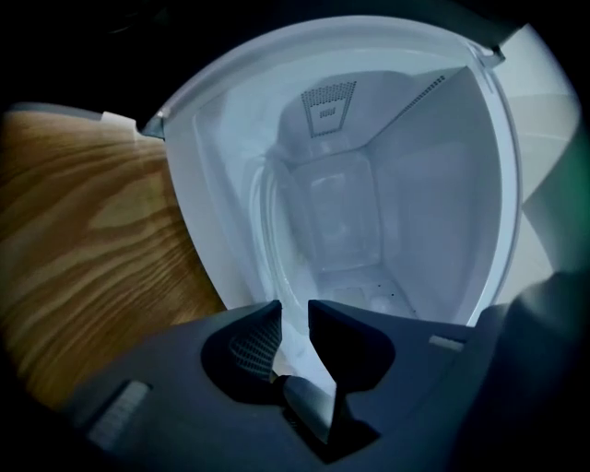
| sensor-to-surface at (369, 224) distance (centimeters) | 29.2 |
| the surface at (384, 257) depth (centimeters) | 29.1 |
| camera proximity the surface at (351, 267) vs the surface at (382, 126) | surface at (382, 126) |
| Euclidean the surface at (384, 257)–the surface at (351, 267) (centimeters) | 8.3 |
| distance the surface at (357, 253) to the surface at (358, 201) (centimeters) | 12.5 |
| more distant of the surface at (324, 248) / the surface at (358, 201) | surface at (324, 248) |
